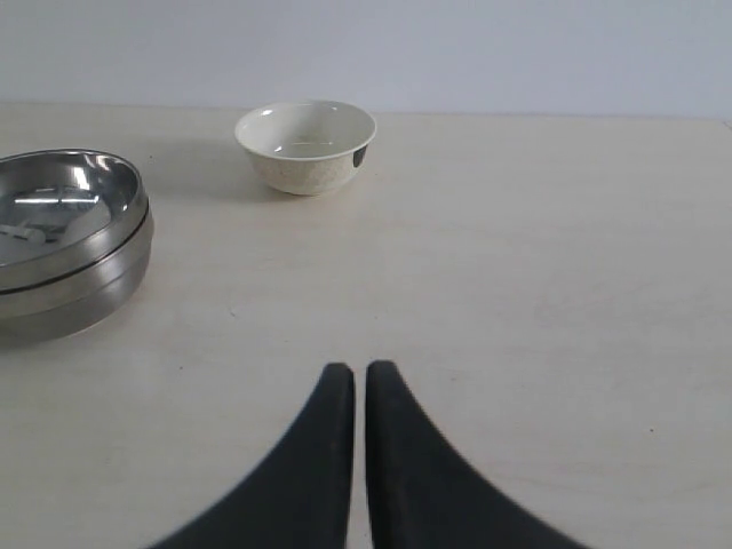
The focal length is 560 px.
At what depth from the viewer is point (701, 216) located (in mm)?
481

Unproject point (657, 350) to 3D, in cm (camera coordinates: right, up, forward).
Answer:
(18.2, -6.2, 35.3)

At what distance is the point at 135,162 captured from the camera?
55.5 cm

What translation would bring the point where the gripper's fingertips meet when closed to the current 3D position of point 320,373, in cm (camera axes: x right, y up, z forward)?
(-2.5, -4.1, 21.4)

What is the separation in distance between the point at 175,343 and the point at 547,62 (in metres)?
0.491

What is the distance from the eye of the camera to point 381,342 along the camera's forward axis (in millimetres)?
356

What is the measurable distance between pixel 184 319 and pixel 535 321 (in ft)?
0.758

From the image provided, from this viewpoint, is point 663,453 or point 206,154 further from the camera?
point 206,154

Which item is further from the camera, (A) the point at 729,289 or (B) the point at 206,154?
(B) the point at 206,154

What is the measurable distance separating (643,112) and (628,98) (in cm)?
2.6

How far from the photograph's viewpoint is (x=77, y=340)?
1.166 ft

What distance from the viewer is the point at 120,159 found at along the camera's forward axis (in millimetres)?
388

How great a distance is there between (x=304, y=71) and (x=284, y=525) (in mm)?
626

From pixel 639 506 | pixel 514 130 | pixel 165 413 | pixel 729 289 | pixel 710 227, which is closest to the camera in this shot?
pixel 639 506

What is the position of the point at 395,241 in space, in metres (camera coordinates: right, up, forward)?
(0.025, 0.007, 0.447)

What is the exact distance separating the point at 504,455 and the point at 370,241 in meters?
0.203

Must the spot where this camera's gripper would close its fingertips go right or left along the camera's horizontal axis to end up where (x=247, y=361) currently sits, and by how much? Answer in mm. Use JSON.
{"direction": "left", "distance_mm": 70}

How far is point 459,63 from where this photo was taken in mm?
625

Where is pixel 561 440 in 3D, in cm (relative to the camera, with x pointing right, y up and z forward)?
(10.4, -10.0, 29.9)

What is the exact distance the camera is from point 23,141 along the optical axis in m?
0.591

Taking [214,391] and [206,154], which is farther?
[206,154]

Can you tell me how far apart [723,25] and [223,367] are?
60.0 cm

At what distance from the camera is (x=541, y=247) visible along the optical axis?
0.443 metres

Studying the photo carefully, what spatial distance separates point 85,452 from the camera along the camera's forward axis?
0.290m

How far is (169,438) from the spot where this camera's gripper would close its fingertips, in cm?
21.5

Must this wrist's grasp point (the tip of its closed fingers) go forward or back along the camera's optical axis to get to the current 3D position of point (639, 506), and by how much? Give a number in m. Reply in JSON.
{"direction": "forward", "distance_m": 0.150}

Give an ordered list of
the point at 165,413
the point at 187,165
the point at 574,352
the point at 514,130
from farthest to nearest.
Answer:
the point at 514,130 → the point at 187,165 → the point at 574,352 → the point at 165,413
